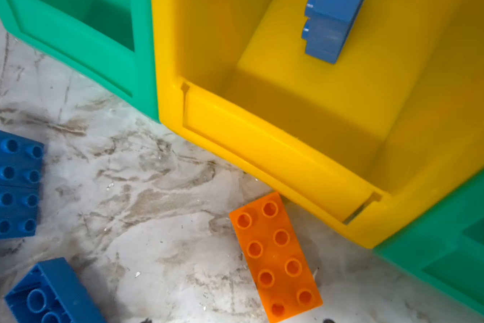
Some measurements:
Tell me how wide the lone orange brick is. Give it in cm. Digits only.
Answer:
3.2
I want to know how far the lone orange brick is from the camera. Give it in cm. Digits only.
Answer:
14.0
